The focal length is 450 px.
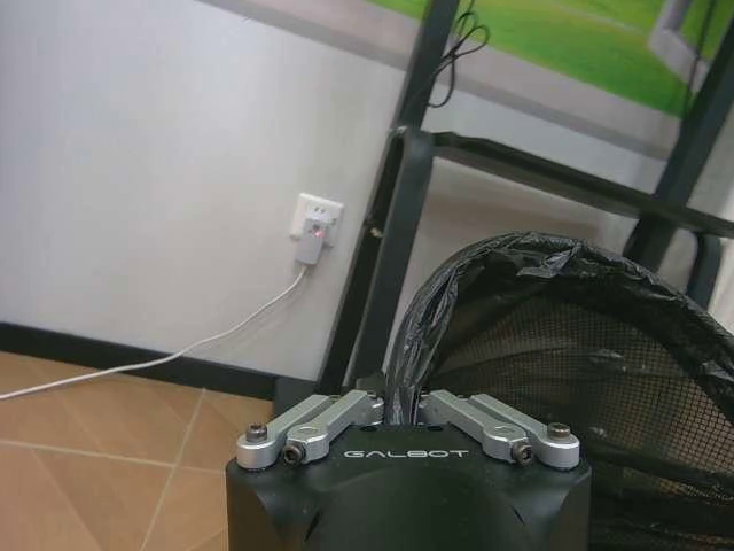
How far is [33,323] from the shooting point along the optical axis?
2.750 feet

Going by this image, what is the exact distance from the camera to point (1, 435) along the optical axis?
25.77 inches

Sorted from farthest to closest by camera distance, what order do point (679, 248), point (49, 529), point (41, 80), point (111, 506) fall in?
point (679, 248), point (41, 80), point (111, 506), point (49, 529)

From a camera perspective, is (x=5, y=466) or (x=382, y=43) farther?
(x=382, y=43)

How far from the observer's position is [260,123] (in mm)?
791

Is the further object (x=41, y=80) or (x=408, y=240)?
(x=41, y=80)

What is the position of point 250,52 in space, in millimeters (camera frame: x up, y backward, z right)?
(386, -757, -200)

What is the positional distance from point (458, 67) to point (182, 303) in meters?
0.673

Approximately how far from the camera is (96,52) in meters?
0.728

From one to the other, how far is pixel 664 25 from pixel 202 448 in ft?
3.685

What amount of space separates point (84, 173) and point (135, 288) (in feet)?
0.717

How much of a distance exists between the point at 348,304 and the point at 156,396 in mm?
414

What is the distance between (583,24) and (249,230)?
71.6 centimetres

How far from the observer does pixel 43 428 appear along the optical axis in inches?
27.11

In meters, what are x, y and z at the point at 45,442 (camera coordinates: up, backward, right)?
(-0.241, -0.666, -0.482)

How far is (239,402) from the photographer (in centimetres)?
90.7

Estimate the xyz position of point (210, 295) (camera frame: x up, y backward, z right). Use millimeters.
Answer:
(-28, -866, -305)

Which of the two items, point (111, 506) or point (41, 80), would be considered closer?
point (111, 506)

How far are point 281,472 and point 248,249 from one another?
75.1 centimetres

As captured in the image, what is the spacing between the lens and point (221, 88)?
76.7 centimetres

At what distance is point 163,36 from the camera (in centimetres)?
73.3

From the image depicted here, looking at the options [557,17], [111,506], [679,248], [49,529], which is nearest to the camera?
[49,529]

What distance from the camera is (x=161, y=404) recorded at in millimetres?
827
